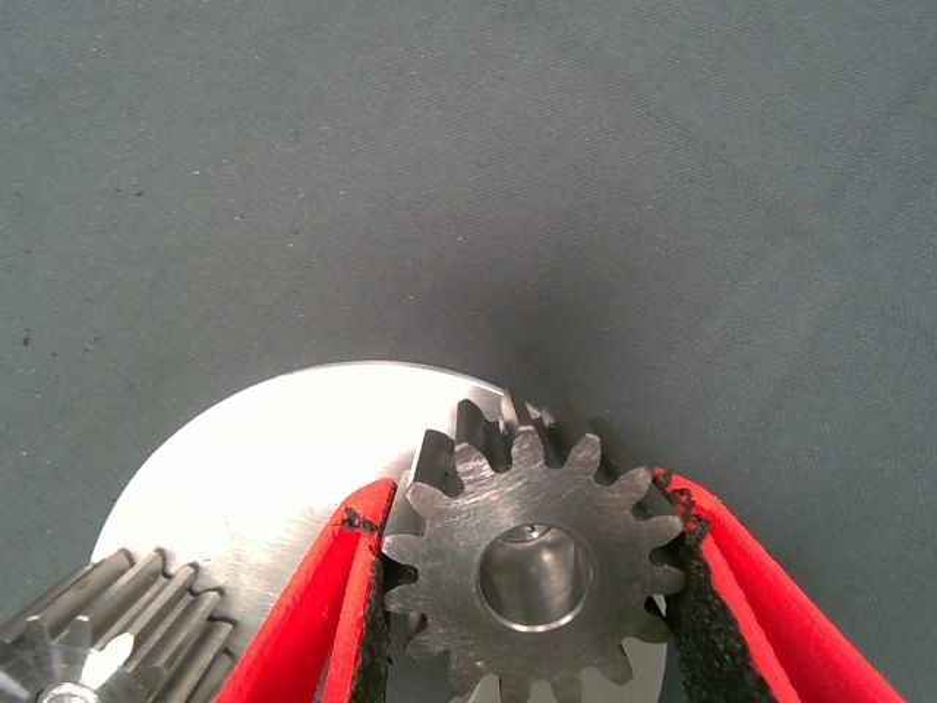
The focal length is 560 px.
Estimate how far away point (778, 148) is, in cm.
12.5
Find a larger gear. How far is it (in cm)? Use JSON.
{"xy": [535, 557], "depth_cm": 8.3}
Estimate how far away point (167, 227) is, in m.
0.12
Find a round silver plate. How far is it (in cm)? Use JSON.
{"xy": [236, 497], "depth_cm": 12.2}
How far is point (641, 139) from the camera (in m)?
0.12
